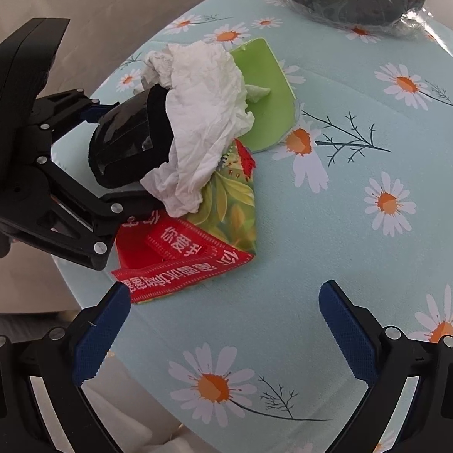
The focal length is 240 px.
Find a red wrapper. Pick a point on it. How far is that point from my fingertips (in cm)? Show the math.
Where the fingertips would meet: at (223, 283), depth ≈ 12.9 cm
Red wrapper: at (183, 258), depth ≈ 13.5 cm
Ahead = object depth - fingertip depth = 13.5 - 12.9 = 0.6 cm
Right of the fingertips ≈ -2.3 cm
Down from the fingertips ≈ -1.3 cm
Distance = √(ahead² + right² + down²) = √(0.6² + (-2.3)² + (-1.3)²) = 2.7 cm
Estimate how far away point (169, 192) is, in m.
0.138
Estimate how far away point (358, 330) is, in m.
0.071
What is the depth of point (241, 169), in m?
0.134
